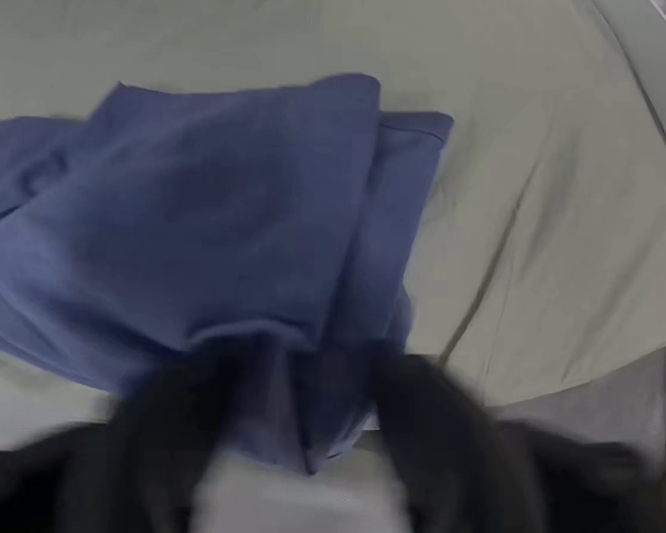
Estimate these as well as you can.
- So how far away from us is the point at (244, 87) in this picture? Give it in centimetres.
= 17.3
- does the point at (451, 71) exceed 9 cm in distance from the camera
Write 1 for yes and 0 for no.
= 1
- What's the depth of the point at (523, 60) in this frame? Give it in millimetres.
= 185
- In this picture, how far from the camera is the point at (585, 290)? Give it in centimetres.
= 15.4
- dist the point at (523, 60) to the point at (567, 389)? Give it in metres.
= 0.212
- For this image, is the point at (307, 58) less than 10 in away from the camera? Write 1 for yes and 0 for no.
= 1
